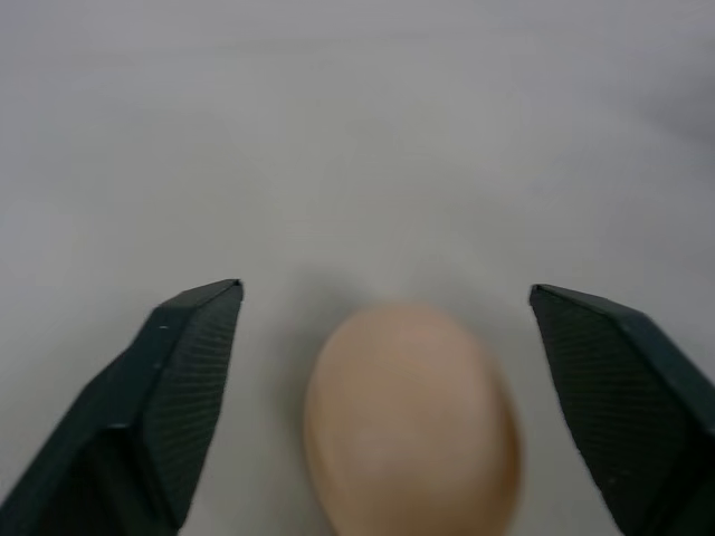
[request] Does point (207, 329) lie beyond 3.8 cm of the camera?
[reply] yes
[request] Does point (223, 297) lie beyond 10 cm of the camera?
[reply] no
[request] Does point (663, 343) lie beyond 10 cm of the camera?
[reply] no
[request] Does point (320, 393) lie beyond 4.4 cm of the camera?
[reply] yes
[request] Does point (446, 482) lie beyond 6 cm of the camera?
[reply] yes
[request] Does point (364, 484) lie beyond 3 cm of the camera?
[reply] yes
